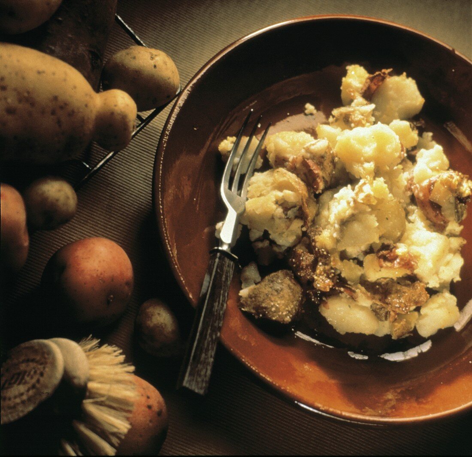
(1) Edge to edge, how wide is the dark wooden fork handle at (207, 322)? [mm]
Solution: 18 millimeters
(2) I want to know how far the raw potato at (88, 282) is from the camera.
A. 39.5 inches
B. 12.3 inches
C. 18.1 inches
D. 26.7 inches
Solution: C.
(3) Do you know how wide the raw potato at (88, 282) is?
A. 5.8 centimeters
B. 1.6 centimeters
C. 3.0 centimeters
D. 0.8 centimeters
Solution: A.
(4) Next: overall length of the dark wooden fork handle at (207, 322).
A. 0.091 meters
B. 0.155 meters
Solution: A.
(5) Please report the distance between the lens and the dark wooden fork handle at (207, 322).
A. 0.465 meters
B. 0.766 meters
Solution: A.
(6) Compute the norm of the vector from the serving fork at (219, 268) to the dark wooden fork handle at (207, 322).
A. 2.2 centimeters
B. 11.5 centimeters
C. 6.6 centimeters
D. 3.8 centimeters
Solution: D.
